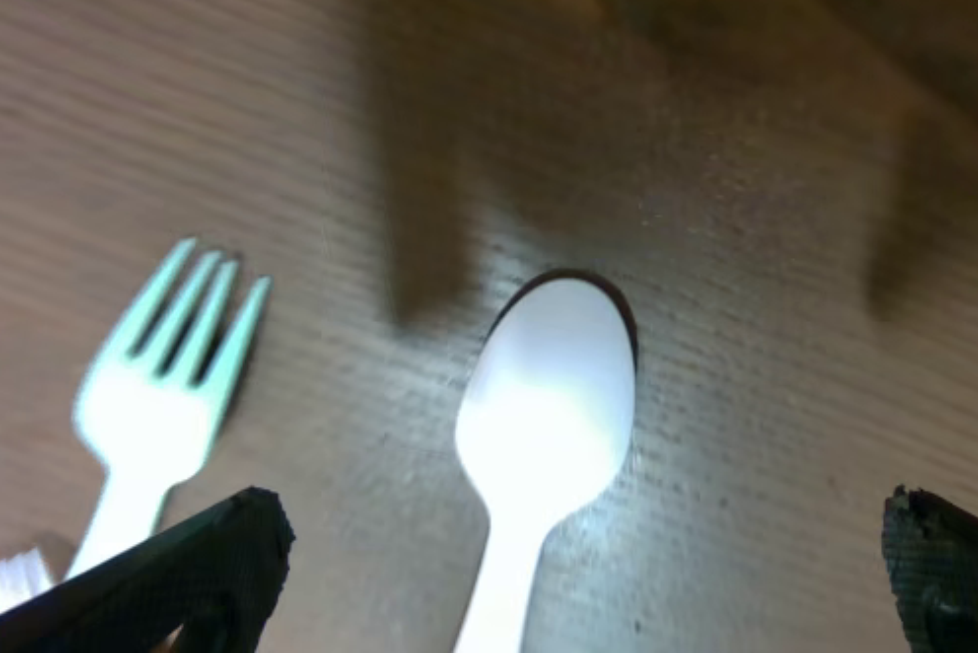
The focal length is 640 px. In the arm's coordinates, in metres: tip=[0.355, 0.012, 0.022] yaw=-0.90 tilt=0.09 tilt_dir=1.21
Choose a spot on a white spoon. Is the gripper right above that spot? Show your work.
White spoon: pixel (549, 395)
Spot straight below the gripper: (581, 431)
Offset right in the image ≈ -0.006 m
Offset up in the image ≈ 0.007 m
Image right, in the arm's axes = (cos(yaw), sin(yaw)) = (cos(-0.90), sin(-0.90)) = (0.622, -0.783)
Image up, in the arm's axes = (-sin(yaw), cos(yaw)) = (0.783, 0.622)
Move = offset right × image right + offset up × image up = -0.006 × (0.622, -0.783) + 0.007 × (0.783, 0.622) = (0.002, 0.009) m
Goal = tip + move = (0.355, 0.012) + (0.002, 0.009) = (0.357, 0.021) m
Length of the move = √(0.002² + 0.009²) = 0.009 m
Lined up (within 0.02 m)? 0.009 < 0.02, so yes
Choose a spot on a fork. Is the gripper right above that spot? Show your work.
Fork: pixel (160, 383)
Spot straight below the gripper: (581, 431)
Offset right in the image ≈ -0.078 m
Offset up in the image ≈ 0.007 m
Image right, in the arm's axes = (cos(yaw), sin(yaw)) = (cos(-0.90), sin(-0.90)) = (0.622, -0.783)
Image up, in the arm's axes = (-sin(yaw), cos(yaw)) = (0.783, 0.622)
Move = offset right × image right + offset up × image up = -0.078 × (0.622, -0.783) + 0.007 × (0.783, 0.622) = (-0.043, 0.065) m
Goal = tip + move = (0.355, 0.012) + (-0.043, 0.065) = (0.312, 0.077) m
Length of the move = √((-0.043)² + 0.065²) = 0.078 m
Lined up (within 0.02 m)? 0.078 ≥ 0.02, so no
